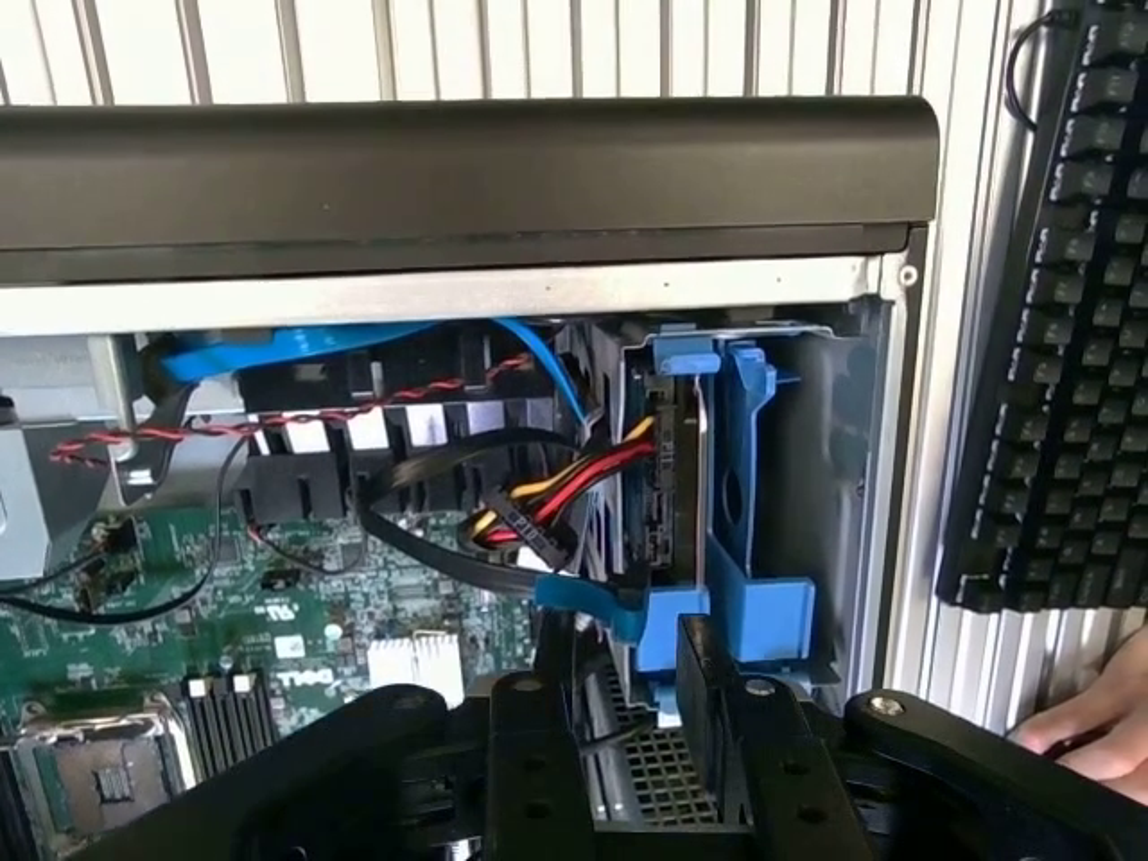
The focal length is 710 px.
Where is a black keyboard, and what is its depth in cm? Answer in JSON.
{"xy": [1059, 323], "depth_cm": 32.8}
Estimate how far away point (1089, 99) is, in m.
0.309
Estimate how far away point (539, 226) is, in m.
0.162
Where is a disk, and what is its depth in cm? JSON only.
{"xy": [678, 485], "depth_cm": 20.3}
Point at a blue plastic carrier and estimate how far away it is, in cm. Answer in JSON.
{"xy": [768, 617], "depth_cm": 21.4}
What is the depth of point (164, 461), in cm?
18.5
